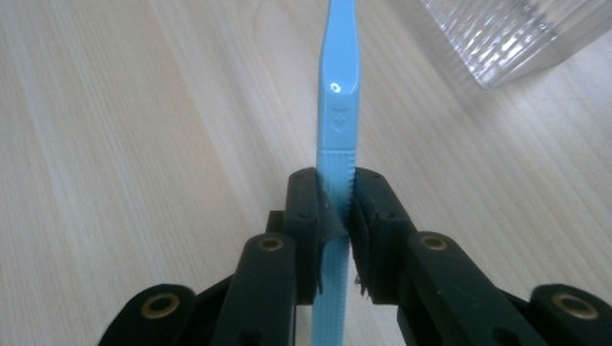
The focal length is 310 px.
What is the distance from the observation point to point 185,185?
167 mm

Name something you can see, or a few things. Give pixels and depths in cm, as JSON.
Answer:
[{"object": "blue handle", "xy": [338, 108], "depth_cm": 7.6}]

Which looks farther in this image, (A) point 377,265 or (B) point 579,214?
(B) point 579,214

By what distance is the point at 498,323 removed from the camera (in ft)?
0.15

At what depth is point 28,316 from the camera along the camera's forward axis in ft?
0.47

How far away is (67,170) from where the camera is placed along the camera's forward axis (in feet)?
0.53

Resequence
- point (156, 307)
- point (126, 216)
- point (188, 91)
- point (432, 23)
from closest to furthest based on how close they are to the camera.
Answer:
1. point (156, 307)
2. point (126, 216)
3. point (188, 91)
4. point (432, 23)

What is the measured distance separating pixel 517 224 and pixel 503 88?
0.09 m

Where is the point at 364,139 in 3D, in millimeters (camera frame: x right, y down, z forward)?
(35, -20, 186)

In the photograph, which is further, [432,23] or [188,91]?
[432,23]

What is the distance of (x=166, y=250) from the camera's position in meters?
0.16

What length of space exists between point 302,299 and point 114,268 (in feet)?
0.40

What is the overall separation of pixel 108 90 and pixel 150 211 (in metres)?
0.08

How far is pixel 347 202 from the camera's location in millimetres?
87

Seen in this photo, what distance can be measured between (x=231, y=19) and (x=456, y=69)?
0.496 feet

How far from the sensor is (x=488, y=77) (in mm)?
200

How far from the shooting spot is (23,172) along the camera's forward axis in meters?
0.16

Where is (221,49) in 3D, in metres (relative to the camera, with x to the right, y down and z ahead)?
(-0.052, -0.076, 0.194)
